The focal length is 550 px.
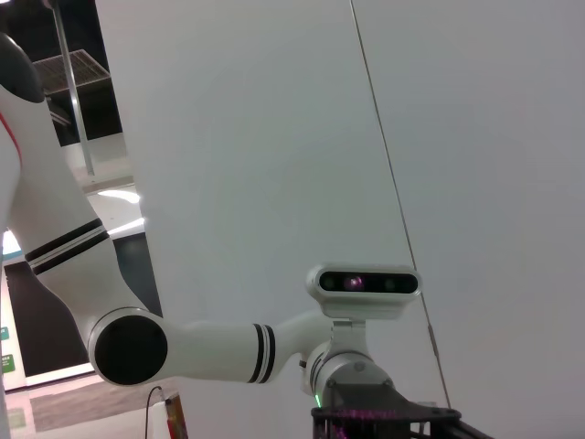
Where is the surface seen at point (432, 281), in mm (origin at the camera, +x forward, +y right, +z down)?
(899, 217, 97)

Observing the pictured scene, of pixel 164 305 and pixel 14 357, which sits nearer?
pixel 164 305

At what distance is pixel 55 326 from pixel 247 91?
473.3cm

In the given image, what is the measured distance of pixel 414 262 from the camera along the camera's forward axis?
0.901m

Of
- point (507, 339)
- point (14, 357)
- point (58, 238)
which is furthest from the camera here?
point (14, 357)

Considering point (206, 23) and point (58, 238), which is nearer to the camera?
point (58, 238)

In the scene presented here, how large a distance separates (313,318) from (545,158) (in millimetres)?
498

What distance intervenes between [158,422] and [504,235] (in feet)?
7.362

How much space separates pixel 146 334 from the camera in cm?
53.7

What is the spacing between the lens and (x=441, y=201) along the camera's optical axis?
905 millimetres

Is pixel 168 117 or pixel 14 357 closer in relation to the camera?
pixel 168 117

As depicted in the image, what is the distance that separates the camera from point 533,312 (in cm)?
88.3

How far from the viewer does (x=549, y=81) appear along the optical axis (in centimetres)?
89.0

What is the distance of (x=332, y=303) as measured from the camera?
546 mm

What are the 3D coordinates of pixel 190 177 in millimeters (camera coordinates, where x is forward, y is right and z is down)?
(927, -182, -73)

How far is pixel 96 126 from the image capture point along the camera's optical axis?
5.624 m

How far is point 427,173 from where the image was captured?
2.982ft

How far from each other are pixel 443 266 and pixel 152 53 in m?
0.603

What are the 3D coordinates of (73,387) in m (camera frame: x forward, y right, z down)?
(4.364, -1.760, 1.294)

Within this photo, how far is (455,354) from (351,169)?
0.341 m

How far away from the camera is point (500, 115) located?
89.9 centimetres

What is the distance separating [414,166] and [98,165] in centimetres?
478.9

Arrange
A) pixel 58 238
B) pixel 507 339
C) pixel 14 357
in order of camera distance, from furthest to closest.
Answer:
1. pixel 14 357
2. pixel 507 339
3. pixel 58 238
